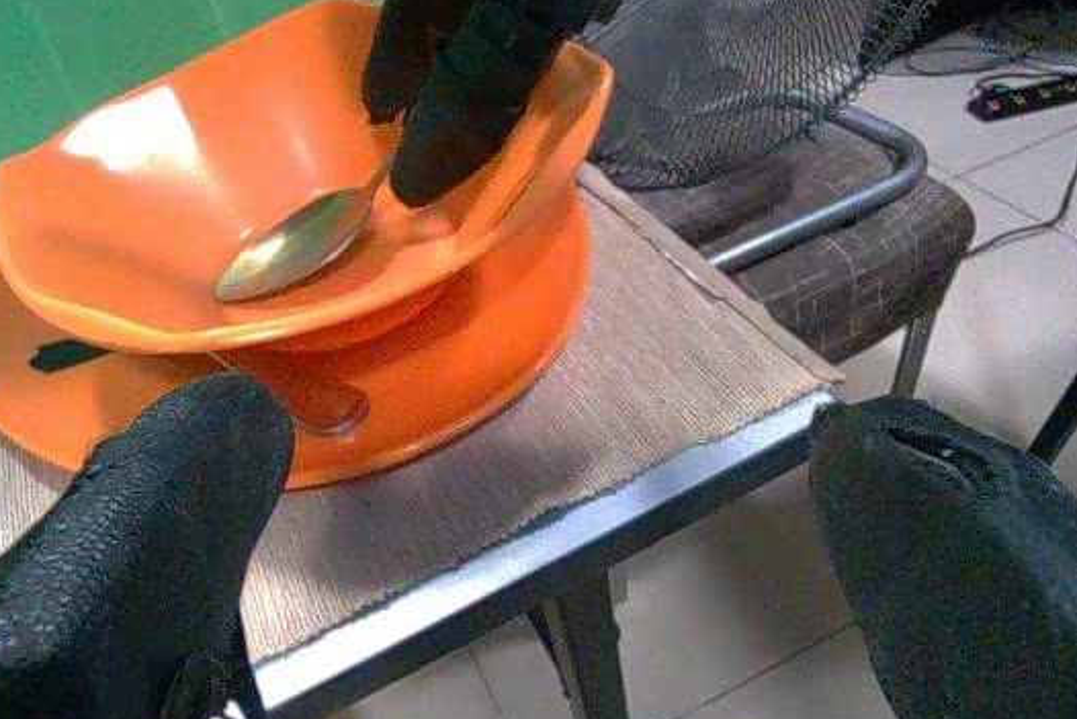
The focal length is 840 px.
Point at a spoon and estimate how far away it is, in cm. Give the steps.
Location: (285, 257)
Edges: (217, 296), (373, 199)
Apparent size = sqrt((373 - 217)^2 + (296 - 199)^2) = 184 px
True size ≈ 6.3 cm
Distance from the camera = focal length * true size / apparent size = 840 * 6.3 / 184 = 28.8 cm
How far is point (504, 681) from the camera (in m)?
0.819
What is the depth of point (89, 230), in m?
0.268
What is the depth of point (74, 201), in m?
0.272
